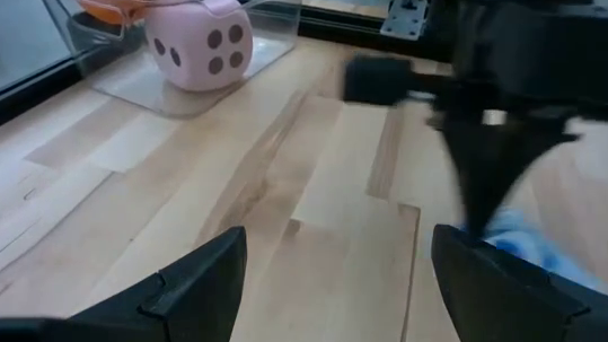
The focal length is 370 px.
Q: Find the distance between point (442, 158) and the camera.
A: It's roughly 317 mm from the lens.
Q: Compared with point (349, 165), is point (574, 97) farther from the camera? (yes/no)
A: no
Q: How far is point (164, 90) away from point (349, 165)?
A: Roughly 201 mm in a straight line.
